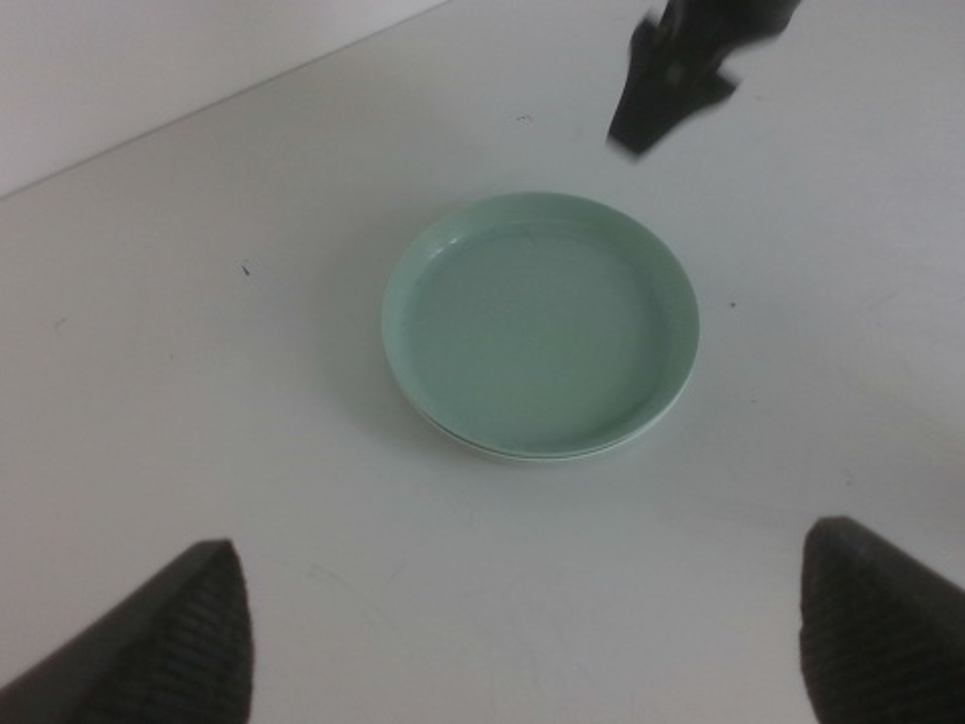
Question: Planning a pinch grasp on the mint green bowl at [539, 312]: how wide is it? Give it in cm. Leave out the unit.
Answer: 18.6

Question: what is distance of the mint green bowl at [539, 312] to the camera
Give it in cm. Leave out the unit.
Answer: 55.8

